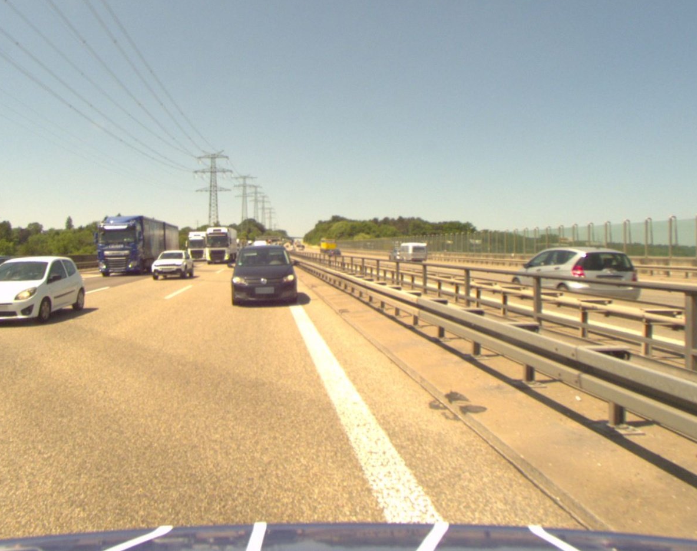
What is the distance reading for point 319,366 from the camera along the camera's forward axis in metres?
7.55

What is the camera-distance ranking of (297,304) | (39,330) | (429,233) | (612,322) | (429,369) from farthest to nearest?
1. (429,233)
2. (297,304)
3. (39,330)
4. (612,322)
5. (429,369)

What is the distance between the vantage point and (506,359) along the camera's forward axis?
5.34 metres

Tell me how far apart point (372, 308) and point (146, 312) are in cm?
593

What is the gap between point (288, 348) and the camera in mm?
8734

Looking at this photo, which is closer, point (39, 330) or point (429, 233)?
point (39, 330)

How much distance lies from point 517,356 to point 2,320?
1020cm

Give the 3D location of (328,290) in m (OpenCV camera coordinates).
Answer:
(-0.91, 0.49, 18.68)

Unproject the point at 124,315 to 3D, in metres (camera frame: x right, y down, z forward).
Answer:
(-5.86, 1.03, 13.06)

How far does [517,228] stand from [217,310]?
148 ft

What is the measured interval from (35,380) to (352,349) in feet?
15.4

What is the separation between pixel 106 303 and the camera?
1599 centimetres

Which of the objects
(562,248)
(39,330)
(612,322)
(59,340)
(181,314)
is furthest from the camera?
(562,248)

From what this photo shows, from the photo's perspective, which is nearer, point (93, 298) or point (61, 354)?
point (61, 354)

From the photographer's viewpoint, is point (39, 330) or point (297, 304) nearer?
point (39, 330)

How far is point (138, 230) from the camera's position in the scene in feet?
105

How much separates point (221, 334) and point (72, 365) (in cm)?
321

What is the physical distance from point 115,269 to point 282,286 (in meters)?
22.0

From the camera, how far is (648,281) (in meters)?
11.9

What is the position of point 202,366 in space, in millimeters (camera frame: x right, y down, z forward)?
(-2156, 1295, 7491)

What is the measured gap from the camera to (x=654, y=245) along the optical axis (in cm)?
3700

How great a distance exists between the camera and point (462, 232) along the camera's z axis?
68331 mm

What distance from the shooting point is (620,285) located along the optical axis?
12.8 metres
